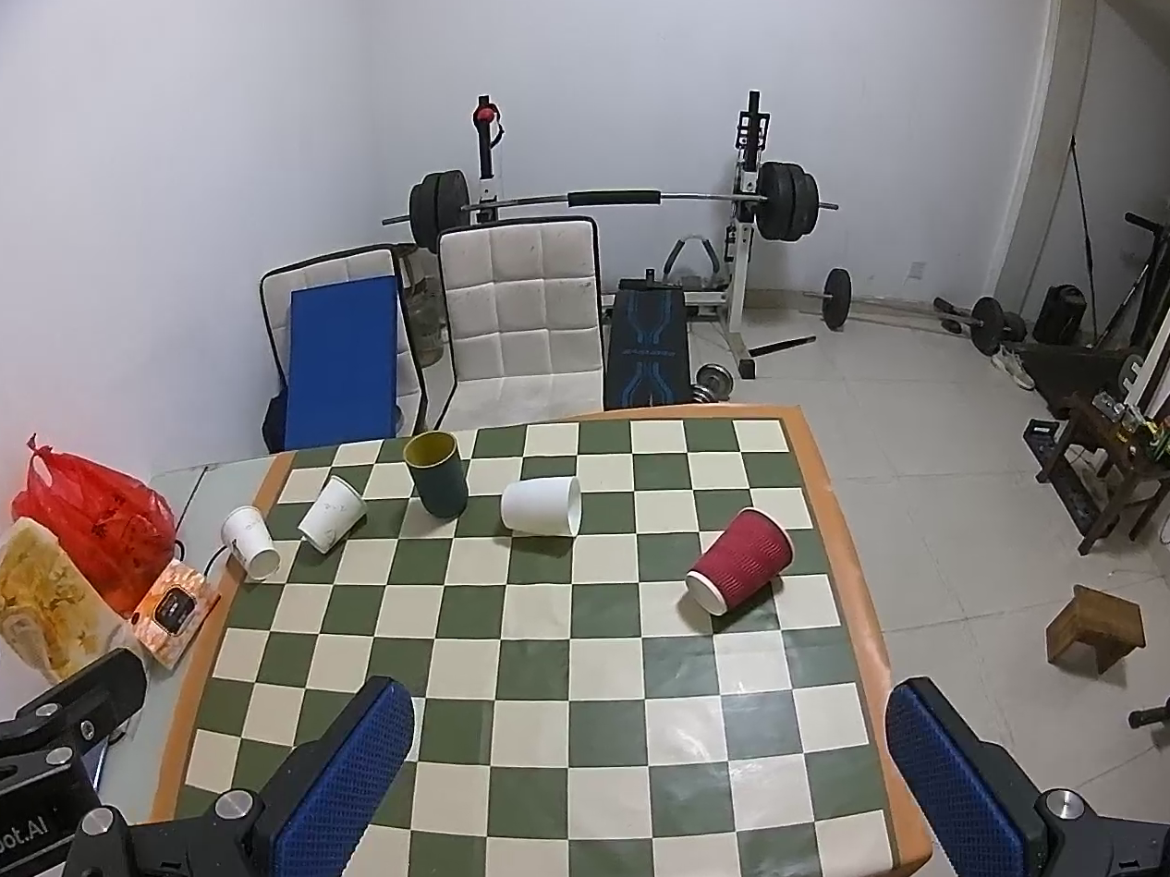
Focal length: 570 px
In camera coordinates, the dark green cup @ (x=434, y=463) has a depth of 0.67 meters.
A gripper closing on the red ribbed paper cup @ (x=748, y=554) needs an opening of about 0.07 meters.
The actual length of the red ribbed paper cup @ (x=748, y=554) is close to 0.13 meters.
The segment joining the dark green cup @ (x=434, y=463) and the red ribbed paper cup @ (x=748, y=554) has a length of 0.40 meters.
